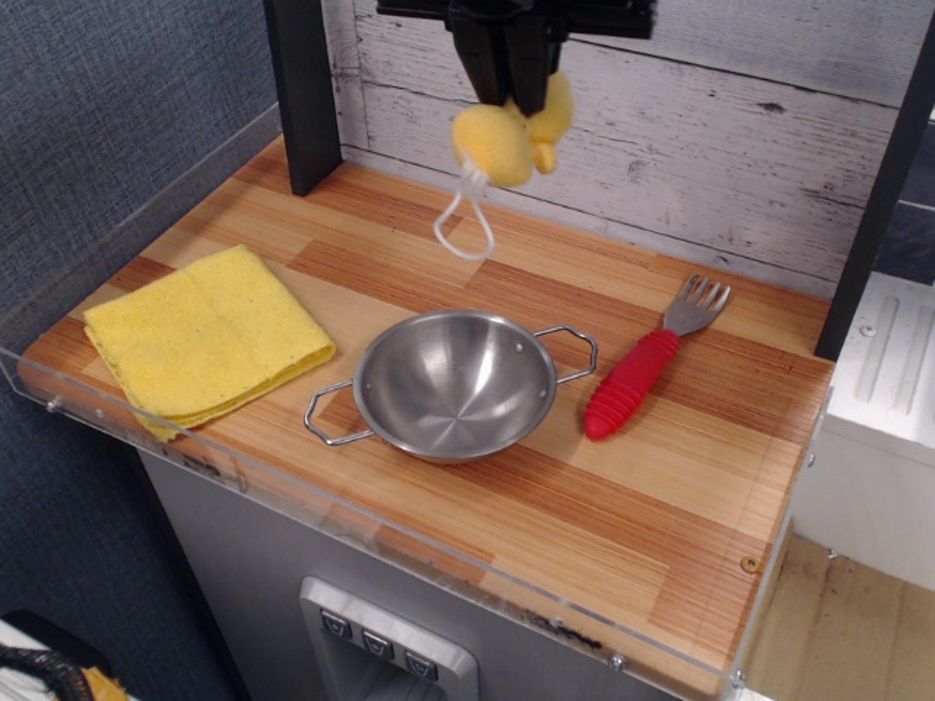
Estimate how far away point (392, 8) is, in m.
0.325
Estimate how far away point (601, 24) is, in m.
0.304
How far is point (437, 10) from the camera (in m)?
0.320
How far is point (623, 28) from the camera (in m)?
0.303
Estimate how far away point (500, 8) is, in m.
0.310
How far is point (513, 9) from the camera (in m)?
0.309
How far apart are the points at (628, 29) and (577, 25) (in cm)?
1.8
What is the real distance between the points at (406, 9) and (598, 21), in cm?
7.1
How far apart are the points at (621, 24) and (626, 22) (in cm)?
0.2
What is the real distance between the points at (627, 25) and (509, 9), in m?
0.042
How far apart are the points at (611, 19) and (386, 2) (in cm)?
8.3
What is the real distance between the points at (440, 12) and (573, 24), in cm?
4.9
